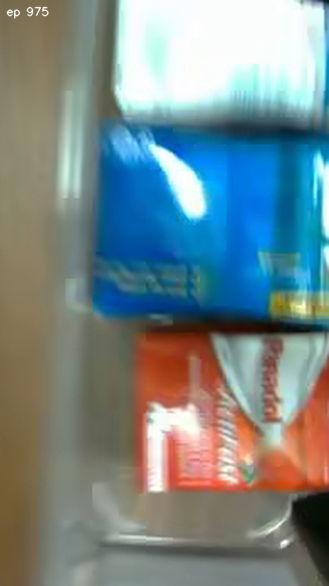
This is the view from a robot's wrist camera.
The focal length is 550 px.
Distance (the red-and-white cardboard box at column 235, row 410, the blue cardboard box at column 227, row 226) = 7.9 centimeters
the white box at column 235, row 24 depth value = 21.7 centimeters
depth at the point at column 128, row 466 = 27.8 centimeters
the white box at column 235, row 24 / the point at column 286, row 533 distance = 24.3 centimeters
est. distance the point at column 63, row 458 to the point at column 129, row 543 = 5.5 centimeters
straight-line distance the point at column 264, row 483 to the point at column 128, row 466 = 7.1 centimeters
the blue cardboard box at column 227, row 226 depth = 23.3 centimeters
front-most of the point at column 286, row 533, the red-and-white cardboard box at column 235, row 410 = the red-and-white cardboard box at column 235, row 410
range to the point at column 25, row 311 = 26.6 centimeters
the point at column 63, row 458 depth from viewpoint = 27.4 centimeters
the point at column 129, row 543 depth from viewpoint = 28.1 centimeters
